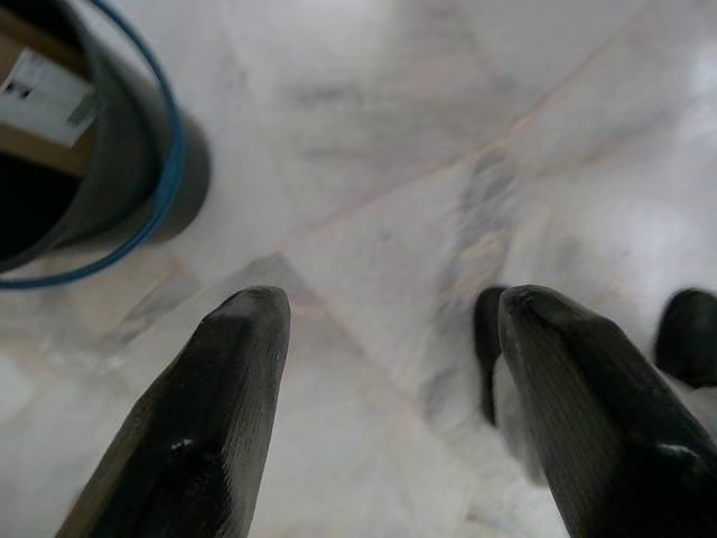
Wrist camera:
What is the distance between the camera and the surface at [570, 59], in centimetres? 60.9 centimetres.
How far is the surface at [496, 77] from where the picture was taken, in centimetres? 61.9 centimetres.
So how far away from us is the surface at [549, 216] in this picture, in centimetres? 61.7 centimetres.
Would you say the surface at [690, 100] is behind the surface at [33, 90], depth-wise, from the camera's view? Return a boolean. True
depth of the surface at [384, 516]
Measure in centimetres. 66.2 centimetres.
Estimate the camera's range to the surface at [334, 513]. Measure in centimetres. 67.1 centimetres.
